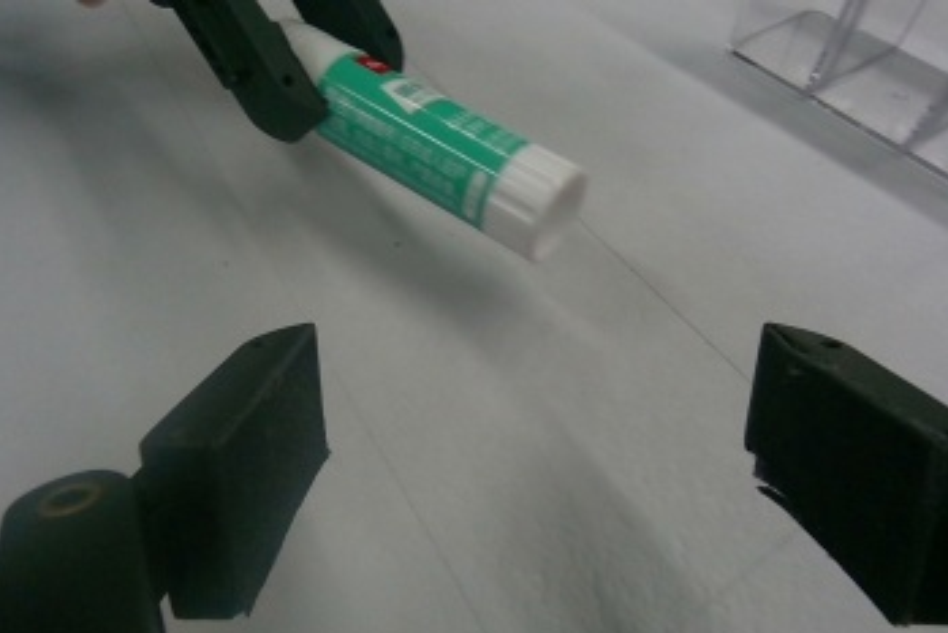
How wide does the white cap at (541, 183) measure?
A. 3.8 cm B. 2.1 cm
B. 2.1 cm

